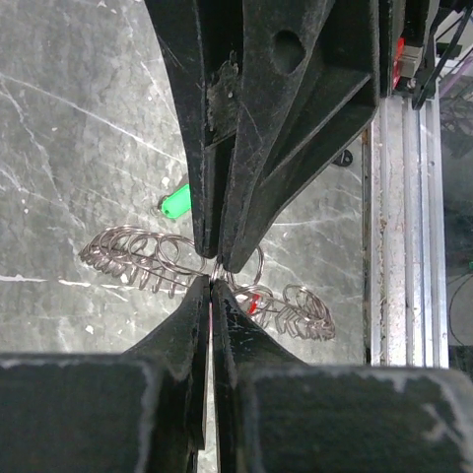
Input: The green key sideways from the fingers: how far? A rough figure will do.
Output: left: 5 cm
